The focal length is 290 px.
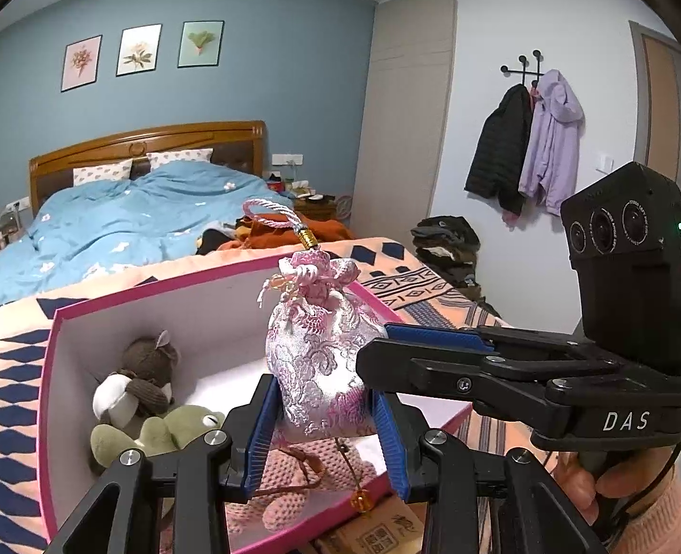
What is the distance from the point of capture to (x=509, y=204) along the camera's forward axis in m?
1.233

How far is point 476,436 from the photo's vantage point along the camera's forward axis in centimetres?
25.3

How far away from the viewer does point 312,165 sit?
7.140 feet

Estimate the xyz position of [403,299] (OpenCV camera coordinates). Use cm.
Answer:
(10.1, 3.5, 46.4)

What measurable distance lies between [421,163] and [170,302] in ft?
6.004

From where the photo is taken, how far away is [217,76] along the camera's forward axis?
1522 mm

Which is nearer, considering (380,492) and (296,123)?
(380,492)

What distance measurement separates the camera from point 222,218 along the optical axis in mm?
1050

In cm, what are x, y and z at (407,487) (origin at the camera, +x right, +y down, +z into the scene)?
(1.8, 5.2, 5.8)

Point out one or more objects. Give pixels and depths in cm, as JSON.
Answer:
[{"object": "amber bead tassel", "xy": [360, 501], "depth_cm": 12.0}, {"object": "pink knitted toy", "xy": [304, 476], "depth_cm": 16.1}, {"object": "green plush", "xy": [166, 433], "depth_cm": 14.8}, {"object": "brown plush", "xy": [147, 371], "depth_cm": 20.6}]

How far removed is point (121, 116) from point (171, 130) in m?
0.390

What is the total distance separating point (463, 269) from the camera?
4.989 ft

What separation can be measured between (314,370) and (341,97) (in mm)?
2383

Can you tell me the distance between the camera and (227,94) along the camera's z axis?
5.316 feet

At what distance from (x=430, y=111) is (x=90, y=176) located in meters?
2.120

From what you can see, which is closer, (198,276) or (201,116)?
(198,276)

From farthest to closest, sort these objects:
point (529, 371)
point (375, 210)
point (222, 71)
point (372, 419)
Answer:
point (375, 210) > point (222, 71) > point (372, 419) > point (529, 371)

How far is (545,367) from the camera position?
7.5 cm
